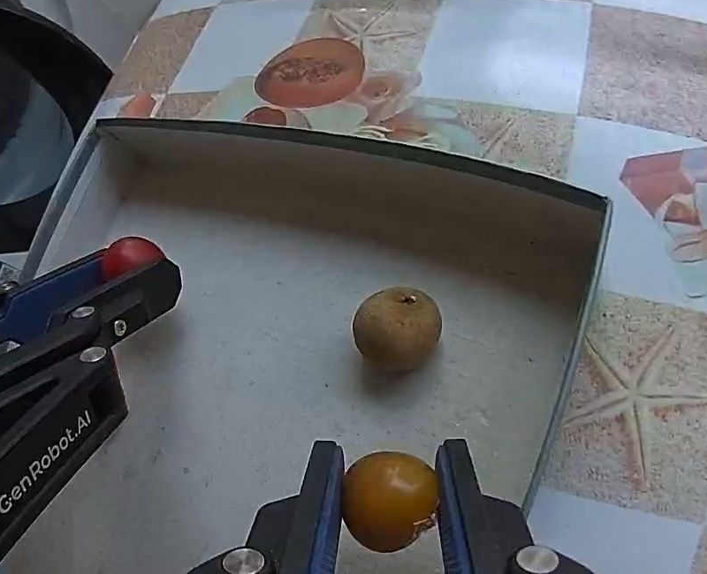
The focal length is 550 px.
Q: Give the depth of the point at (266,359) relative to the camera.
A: 18.3 cm.
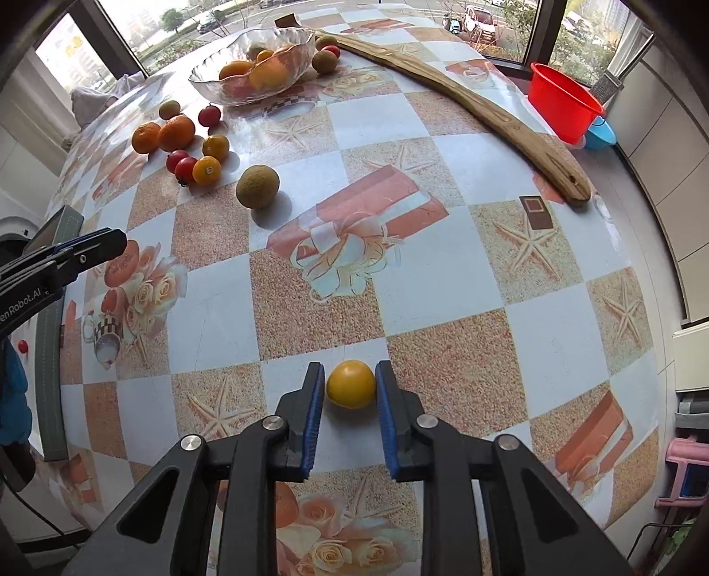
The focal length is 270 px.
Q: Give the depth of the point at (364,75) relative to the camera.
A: 19.0 cm.
